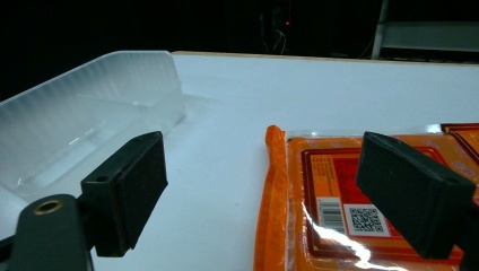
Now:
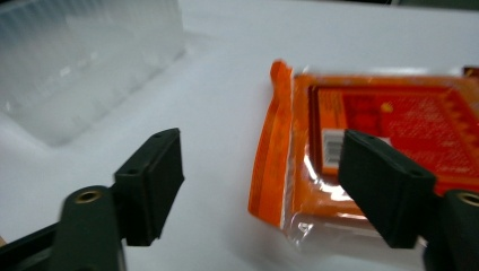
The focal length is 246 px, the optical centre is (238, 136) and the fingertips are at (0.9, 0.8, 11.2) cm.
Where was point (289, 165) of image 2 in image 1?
[289, 235]
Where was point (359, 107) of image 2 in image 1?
[350, 172]
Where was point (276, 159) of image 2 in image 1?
[275, 229]
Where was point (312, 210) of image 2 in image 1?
out of view
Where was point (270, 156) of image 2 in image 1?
[270, 227]
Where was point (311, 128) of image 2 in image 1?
[306, 196]
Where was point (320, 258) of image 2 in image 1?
out of view
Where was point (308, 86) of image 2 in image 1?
[301, 150]
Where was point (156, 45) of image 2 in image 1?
[159, 114]
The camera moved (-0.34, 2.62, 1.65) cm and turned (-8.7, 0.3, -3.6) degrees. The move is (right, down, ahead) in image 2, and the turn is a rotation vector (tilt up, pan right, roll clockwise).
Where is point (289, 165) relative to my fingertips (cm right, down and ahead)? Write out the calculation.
Same point in image 1: (289, 235)
Lens distortion: small
Without the rotation = (289, 235) rotated by (8.7, -0.3, 3.6) degrees = (280, 197)
Disparity in y = 197 - 165 = 32 px
Pixels from centre = 197 - 136 = 61 px
Depth = (focal length * move down - pixels from centre * move ahead) / disparity = (246 * 2.62 - 61 * 1.65) / 32 = (644.52 - 100.65) / 32 = 543.87 / 32 = 17.0 cm
Right of the camera = (x - centre x) * depth / focal length = (289 - 238) * 17.0 / 246 = 3.5 cm
Down from the camera = (y - centre y) * depth / focal length = (165 - 136) * 17.0 / 246 = 2.0 cm
Offset = (right, down, depth) - fingertips = (3.5, 2.0, 17.0) - (0.9, 0.8, 11.2) = (2.6, 1.2, 5.8) cm
Between the fingers? no
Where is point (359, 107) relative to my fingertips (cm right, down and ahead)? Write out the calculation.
Same point in image 1: (350, 172)
Lens distortion: small
Without the rotation = (350, 172) rotated by (8.7, -0.3, 3.6) degrees = (346, 141)
Disparity in y = 141 - 107 = 34 px
Pixels from centre = 141 - 136 = 5 px
Depth = (focal length * move down - pixels from centre * move ahead) / disparity = (246 * 2.62 - 5 * 1.65) / 34 = (644.52 - 8.25) / 34 = 636.27 / 34 = 18.7 cm
Right of the camera = (x - centre x) * depth / focal length = (359 - 238) * 18.7 / 246 = 9.2 cm
Down from the camera = (y - centre y) * depth / focal length = (107 - 136) * 18.7 / 246 = -2.2 cm
Offset = (right, down, depth) - fingertips = (9.2, -2.2, 18.7) - (0.9, 0.8, 11.2) = (8.3, -3.0, 7.5) cm
Between the fingers? no
